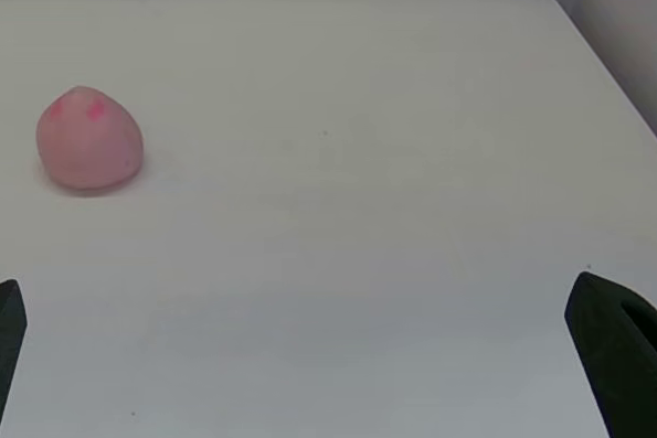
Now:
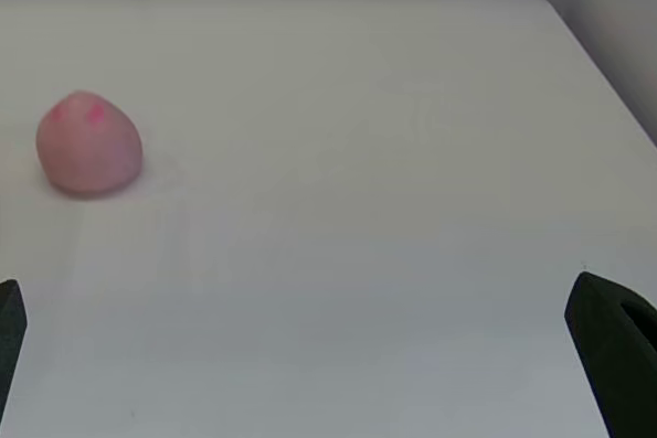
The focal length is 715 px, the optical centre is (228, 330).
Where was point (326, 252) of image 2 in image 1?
[327, 250]
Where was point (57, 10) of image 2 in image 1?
[59, 5]
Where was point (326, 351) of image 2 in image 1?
[326, 350]
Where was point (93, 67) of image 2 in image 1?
[94, 63]
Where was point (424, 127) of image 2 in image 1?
[427, 124]
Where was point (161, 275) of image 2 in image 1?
[161, 272]
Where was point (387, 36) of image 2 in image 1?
[390, 33]
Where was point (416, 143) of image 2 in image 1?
[419, 141]
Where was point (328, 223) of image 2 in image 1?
[330, 221]
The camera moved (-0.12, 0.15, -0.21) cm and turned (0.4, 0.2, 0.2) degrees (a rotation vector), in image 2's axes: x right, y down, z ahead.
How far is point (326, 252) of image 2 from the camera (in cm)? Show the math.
Same point in image 1: (327, 250)
Lens distortion: small
Corrected for the turn = (327, 250) rotated by (-0.4, -0.2, -0.2) degrees = (324, 255)
Parallax in y = 255 - 252 = 3 px, too small to triangulate
Estimated depth ≈ 39.7 cm
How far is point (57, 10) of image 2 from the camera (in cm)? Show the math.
Same point in image 1: (59, 5)
Lens distortion: small
Corrected for the turn = (59, 5) rotated by (-0.4, -0.2, -0.2) degrees = (56, 11)
Parallax in x = 56 - 57 = -1 px, too small to triangulate
Estimated depth ≈ 63.7 cm
